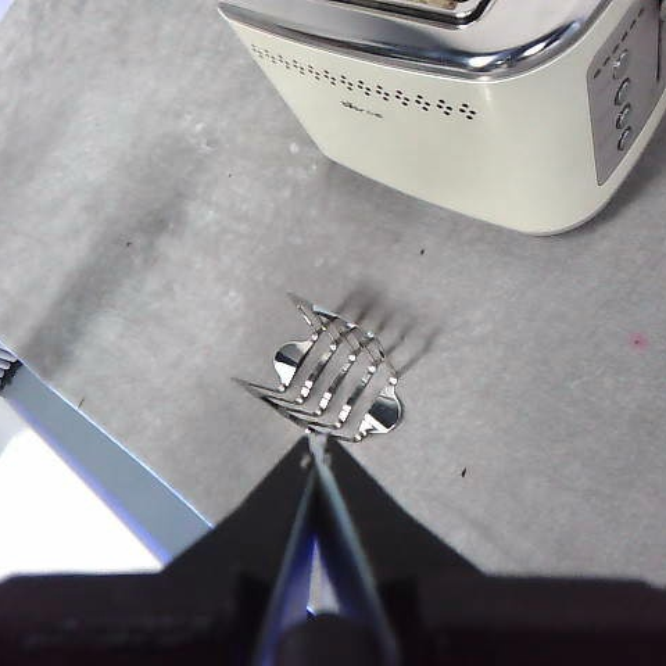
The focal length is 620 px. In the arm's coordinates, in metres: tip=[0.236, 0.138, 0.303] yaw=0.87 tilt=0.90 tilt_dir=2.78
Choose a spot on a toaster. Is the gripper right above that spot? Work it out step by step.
Toaster: at (472, 106)
Going straight down, the gripper lands at: (506, 589)
Error right in the picture ≈ 0.028 m (measured parallel to the ground, though from here the point appears left of the landing spot)
Error up in the picture ≈ 0.208 m
Picture right, in the arm's axes = (cos(yaw), sin(yaw)) = (cos(0.87), sin(0.87)) = (0.645, 0.764)
Picture up, in the arm's axes = (-sin(yaw), cos(yaw)) = (-0.764, 0.645)
Move = error right × picture right + error up × picture up = 0.028 × (0.645, 0.764) + 0.208 × (-0.764, 0.645) = (-0.141, 0.156) m
Target = tip + move = (0.236, 0.138) + (-0.141, 0.156) = (0.095, 0.294) m
Distance to move = √((-0.141)² + 0.156²) = 0.210 m
Lined up (within 0.02 m)? 0.210 ≥ 0.02, so no
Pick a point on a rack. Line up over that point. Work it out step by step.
Rack: at (332, 373)
Going straight down, the gripper lands at: (506, 589)
Error right in the picture ≈ -0.108 m
Error up in the picture ≈ 0.150 m
Picture right, in the arm's axes = (cos(yaw), sin(yaw)) = (cos(0.87), sin(0.87)) = (0.645, 0.764)
Picture up, in the arm's axes = (-sin(yaw), cos(yaw)) = (-0.764, 0.645)
Move = error right × picture right + error up × picture up = -0.108 × (0.645, 0.764) + 0.150 × (-0.764, 0.645) = (-0.184, 0.014) m
Target = tip + move = (0.236, 0.138) + (-0.184, 0.014) = (0.052, 0.152) m
Distance to move = √((-0.184)² + 0.014²) = 0.185 m
Already lined up (within 0.02 m)? 0.185 ≥ 0.02, so no
